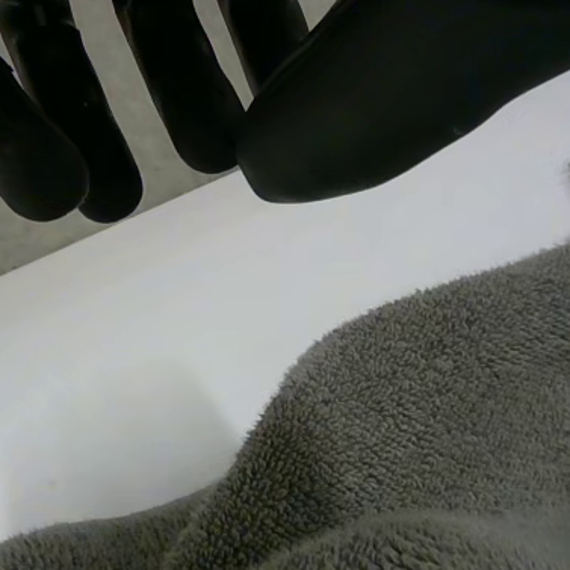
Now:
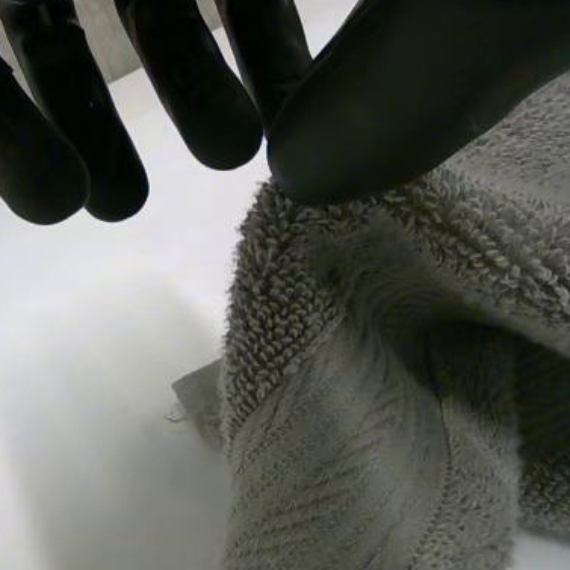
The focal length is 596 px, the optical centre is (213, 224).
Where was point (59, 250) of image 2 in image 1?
[144, 370]
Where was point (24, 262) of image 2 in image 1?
[104, 380]
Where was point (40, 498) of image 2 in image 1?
out of view
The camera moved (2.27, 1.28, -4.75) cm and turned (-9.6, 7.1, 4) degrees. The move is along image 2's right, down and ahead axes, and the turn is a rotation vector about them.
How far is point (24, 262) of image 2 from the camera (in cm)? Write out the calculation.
Same point in image 1: (104, 380)
Lens distortion: small
Corrected for the turn = (104, 380) rotated by (9.6, -7.1, -4) degrees = (38, 290)
Parallax in y = 290 - 262 = 28 px
Pixels from centre = 290 - 224 = 66 px
Depth = (focal length · move down - pixels from centre · move ahead) / parallax = (596 · 1.28 - 66 · (-4.75)) / 28 = (762.88 - (-313.5)) / 28 = 1076.38 / 28 = 38.4 cm
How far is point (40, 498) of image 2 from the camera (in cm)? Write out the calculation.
Same point in image 1: out of view, so can't triangulate
Depth ≈ 21.3 cm
